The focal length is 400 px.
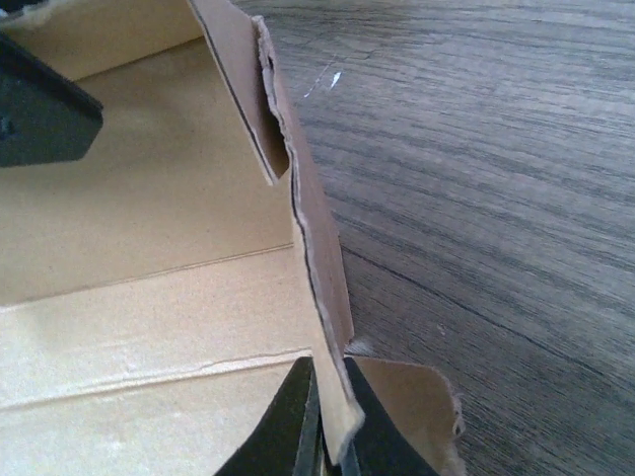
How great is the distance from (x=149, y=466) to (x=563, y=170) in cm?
19.2

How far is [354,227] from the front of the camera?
167mm

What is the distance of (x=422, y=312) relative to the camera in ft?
0.463

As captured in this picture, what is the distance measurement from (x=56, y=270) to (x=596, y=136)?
8.87 inches

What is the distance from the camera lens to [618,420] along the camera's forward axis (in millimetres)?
109

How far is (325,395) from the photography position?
0.076 meters

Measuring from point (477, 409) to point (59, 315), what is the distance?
7.11 inches

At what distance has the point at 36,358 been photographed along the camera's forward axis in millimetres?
179

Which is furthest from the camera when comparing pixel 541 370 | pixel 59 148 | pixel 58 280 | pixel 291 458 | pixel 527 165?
pixel 58 280

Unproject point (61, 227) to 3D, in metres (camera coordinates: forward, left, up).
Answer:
(0.145, 0.095, 0.004)

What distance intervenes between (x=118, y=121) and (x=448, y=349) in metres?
0.125

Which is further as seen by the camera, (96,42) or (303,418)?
(96,42)

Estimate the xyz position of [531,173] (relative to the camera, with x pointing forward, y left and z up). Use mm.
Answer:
(150, -82, 25)

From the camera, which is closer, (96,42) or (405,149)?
(96,42)

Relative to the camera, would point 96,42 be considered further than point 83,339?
No

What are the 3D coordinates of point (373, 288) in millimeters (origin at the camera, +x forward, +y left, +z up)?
(152, -22, -19)

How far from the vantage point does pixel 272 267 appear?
0.535 feet

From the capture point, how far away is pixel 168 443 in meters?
0.150

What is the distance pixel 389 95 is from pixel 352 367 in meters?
0.149

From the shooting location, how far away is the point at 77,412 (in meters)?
0.166

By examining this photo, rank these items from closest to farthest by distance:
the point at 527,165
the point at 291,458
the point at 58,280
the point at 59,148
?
the point at 291,458 < the point at 59,148 < the point at 527,165 < the point at 58,280

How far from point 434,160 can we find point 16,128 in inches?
5.61

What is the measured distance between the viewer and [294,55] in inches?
9.26
